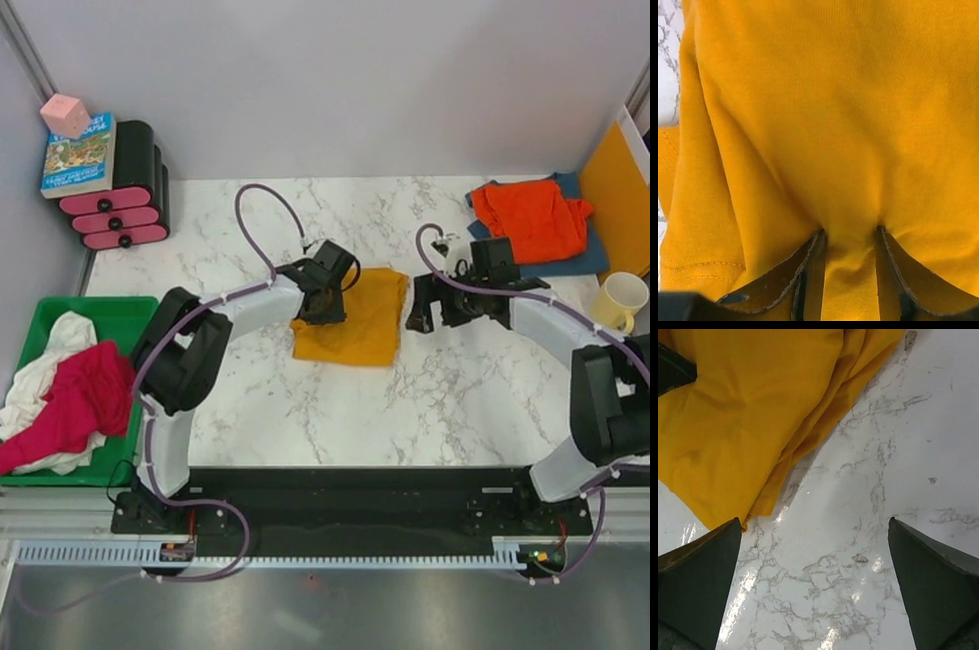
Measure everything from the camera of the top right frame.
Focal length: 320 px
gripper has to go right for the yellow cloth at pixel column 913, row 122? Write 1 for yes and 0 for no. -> 1
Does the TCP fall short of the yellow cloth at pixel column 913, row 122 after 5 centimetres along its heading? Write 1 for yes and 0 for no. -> 0
